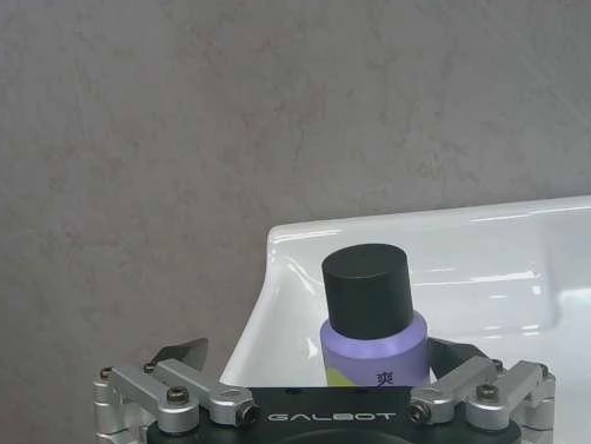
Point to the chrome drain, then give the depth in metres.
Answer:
No chrome drain in this image
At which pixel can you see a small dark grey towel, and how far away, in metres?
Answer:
Not in view
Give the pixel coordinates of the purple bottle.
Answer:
(373,351)
